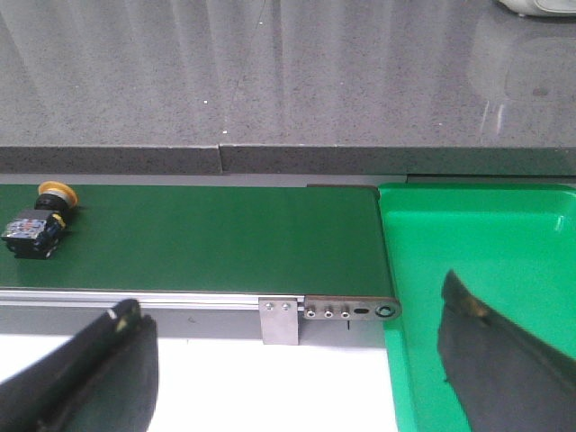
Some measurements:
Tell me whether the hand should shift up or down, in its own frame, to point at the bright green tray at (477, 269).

To aim directly at the bright green tray at (477, 269), the end effector must shift, in its own frame, down.

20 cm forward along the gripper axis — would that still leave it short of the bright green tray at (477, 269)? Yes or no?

Yes

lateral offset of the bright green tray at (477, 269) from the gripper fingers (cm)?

The TCP must translate sideways to align with the bright green tray at (477, 269), by 20.2 cm to the right.

